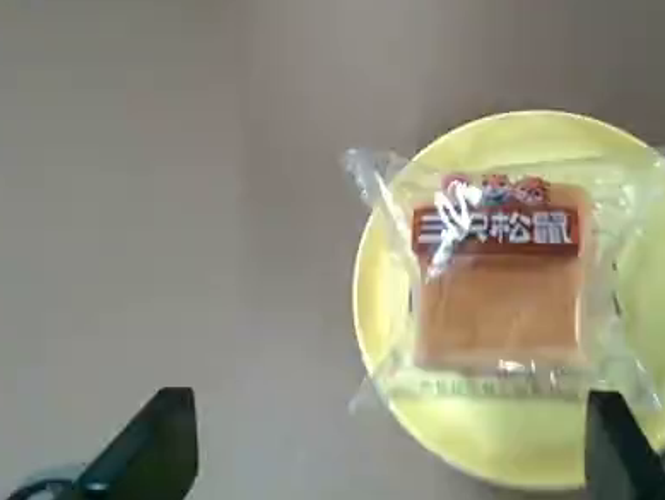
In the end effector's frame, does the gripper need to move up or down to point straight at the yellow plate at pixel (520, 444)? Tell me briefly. Move the gripper down.
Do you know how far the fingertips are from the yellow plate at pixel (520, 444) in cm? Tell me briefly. I'd put it at 20.3 cm.
